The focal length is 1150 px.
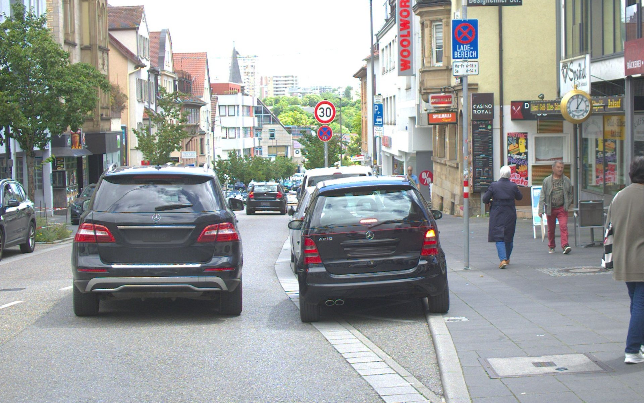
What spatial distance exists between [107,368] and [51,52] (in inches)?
810

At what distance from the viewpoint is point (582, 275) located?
16857mm

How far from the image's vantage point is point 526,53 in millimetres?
35396

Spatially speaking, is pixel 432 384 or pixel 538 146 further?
pixel 538 146

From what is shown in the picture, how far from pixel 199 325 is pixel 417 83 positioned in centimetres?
4083

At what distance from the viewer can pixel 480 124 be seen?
35496 mm

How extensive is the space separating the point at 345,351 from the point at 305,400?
8.29 feet

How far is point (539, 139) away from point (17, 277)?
2028 centimetres

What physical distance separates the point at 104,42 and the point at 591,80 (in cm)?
3253

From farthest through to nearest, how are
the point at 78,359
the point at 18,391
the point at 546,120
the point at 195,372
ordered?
the point at 546,120 → the point at 78,359 → the point at 195,372 → the point at 18,391

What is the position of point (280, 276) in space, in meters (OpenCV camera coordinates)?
(-0.64, 1.28, 18.85)

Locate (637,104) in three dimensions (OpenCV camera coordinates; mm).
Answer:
(6553, -1900, 23733)

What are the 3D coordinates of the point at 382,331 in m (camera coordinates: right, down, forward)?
(0.65, 1.37, 11.88)

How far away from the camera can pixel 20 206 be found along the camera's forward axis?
24266 mm

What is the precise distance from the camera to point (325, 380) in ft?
30.1

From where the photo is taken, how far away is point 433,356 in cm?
1019

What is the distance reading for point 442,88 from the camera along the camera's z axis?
39127mm

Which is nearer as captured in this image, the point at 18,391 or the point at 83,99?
the point at 18,391

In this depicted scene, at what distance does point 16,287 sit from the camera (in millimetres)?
17457

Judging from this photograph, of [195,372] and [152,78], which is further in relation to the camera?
[152,78]

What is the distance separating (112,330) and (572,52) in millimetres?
23545

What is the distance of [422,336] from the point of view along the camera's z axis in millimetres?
11416

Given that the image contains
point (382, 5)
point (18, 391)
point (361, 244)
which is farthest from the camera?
point (382, 5)
